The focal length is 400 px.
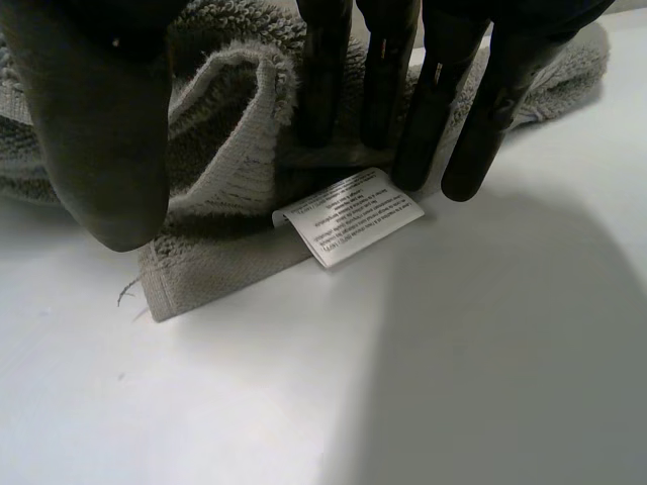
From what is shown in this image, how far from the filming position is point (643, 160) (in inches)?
6.48

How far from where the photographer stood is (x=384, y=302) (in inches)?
5.02

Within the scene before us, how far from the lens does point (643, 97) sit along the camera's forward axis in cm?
21.6
